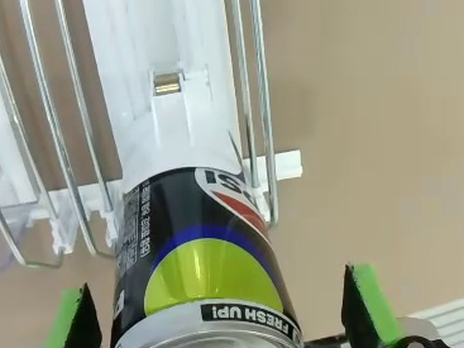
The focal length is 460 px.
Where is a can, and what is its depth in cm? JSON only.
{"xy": [205, 329], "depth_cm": 11.0}
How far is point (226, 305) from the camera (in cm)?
11.7
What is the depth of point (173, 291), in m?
0.122
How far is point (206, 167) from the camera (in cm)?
17.2
